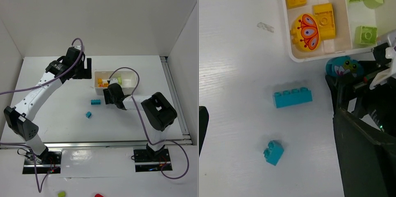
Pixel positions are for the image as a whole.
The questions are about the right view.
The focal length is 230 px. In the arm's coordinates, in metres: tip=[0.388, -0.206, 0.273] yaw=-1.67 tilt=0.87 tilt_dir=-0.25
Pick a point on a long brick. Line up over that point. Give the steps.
Long brick: pixel (293, 96)
Going straight down, the gripper lands at: (248, 93)
Error right in the picture ≈ 0.074 m
Error up in the picture ≈ -0.005 m
Picture right, in the arm's axes = (cos(yaw), sin(yaw)) = (cos(-1.67), sin(-1.67)) = (-0.099, -0.995)
Picture up, in the arm's axes = (-sin(yaw), cos(yaw)) = (0.995, -0.099)
Move = error right × picture right + error up × picture up = 0.074 × (-0.099, -0.995) + (-0.005) × (0.995, -0.099) = (-0.012, -0.073) m
New position = tip + move = (0.388, -0.206) + (-0.012, -0.073) = (0.376, -0.279) m
Length of the move = √((-0.012)² + (-0.073)²) = 0.074 m
Lined up before moving (within 0.02 m)? 0.074 ≥ 0.02, so no
